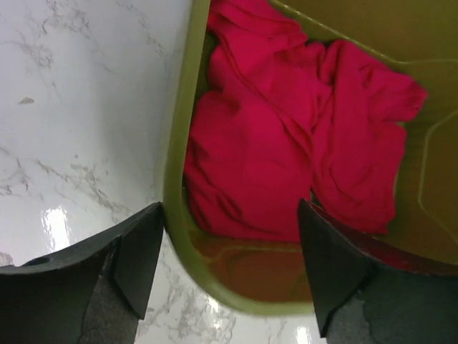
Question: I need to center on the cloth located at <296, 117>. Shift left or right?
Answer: right

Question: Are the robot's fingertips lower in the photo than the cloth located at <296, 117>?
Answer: yes

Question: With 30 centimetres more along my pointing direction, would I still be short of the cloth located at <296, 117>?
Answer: no

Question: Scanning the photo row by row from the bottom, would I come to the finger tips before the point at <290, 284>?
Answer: no

